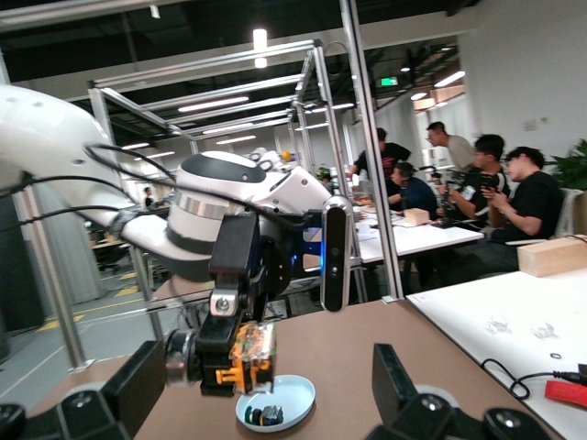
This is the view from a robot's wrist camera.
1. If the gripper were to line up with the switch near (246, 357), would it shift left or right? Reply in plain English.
For alignment with the switch near (246, 357), the direction of travel is left.
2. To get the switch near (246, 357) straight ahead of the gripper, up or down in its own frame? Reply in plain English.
In the end effector's frame, pointing straight at the switch near (246, 357) requires the gripper to move down.
